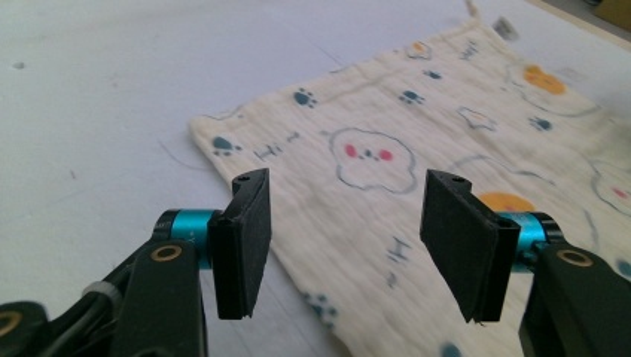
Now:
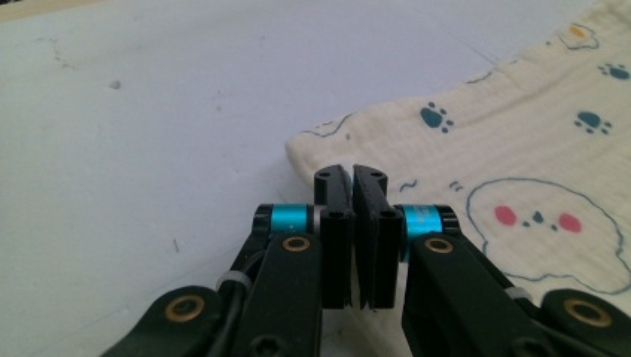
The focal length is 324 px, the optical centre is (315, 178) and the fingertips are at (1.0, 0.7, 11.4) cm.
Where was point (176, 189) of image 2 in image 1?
[75, 139]
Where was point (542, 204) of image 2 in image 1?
[371, 145]
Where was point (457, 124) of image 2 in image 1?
[319, 101]
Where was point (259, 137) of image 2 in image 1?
[150, 106]
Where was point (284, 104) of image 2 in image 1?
[174, 84]
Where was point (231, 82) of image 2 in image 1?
[127, 66]
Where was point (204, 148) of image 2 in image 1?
[101, 112]
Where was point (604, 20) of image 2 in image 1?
[439, 44]
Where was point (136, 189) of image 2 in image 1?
[38, 140]
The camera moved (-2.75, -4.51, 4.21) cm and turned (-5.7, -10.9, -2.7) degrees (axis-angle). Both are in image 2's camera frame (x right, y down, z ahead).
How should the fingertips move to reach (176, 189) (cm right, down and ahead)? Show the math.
Same point in image 1: (75, 139)
Lens distortion: small
Corrected for the turn = (75, 139) rotated by (5.7, 10.9, 2.7) degrees = (159, 103)
Parallax in y = 103 - 189 = -86 px
Pixels from centre = 103 - 178 = -75 px
Depth = (focal length · move down - pixels from centre · move ahead) / parallax = (324 · (-4.51) - (-75) · 4.21) / (-86) = (-1461.24 - (-315.75)) / (-86) = -1145.49 / (-86) = 13.3 cm
Right of the camera = (x - centre x) · depth / focal length = (176 - 315) · 13.3 / 324 = -5.7 cm
Down from the camera = (y - centre y) · depth / focal length = (189 - 178) · 13.3 / 324 = 0.5 cm
From the fingertips = (right, down, depth) - fingertips = (-5.7, 0.5, 13.3) - (1.0, 0.7, 11.4) = (-6.7, -0.2, 1.9) cm
Between the fingers? no
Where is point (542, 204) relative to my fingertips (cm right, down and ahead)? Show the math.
Same point in image 1: (371, 145)
Lens distortion: small
Corrected for the turn = (371, 145) rotated by (5.7, 10.9, 2.7) degrees = (441, 114)
Parallax in x = 441 - 542 = -101 px
Pixels from centre = 441 - 315 = 126 px
Depth = (focal length · move right - pixels from centre · move ahead) / parallax = (324 · (-2.75) - 126 · 4.21) / (-101) = (-891 - 530.46) / (-101) = -1421.46 / (-101) = 14.1 cm
Right of the camera = (x - centre x) · depth / focal length = (542 - 315) · 14.1 / 324 = 9.9 cm
Down from the camera = (y - centre y) · depth / focal length = (204 - 178) · 14.1 / 324 = 1.1 cm
From the fingertips = (right, down, depth) - fingertips = (9.9, 1.1, 14.1) - (1.0, 0.7, 11.4) = (8.9, 0.4, 2.7) cm
Between the fingers? no
